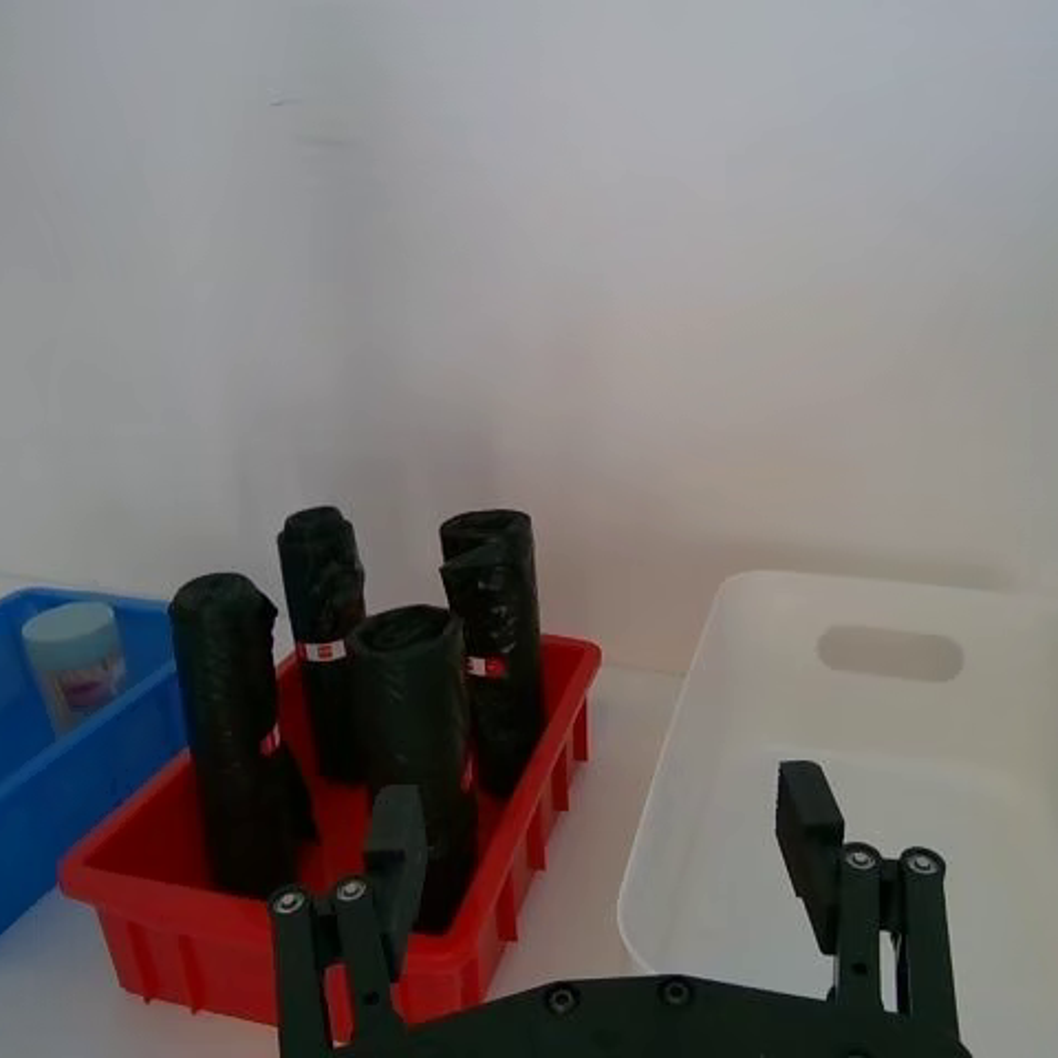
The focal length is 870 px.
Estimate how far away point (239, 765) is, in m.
0.38
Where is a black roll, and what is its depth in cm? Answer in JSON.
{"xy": [254, 794], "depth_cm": 39.0}
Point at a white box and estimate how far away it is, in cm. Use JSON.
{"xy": [977, 728], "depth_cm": 48.1}
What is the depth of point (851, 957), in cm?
12.5
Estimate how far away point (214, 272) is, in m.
0.60
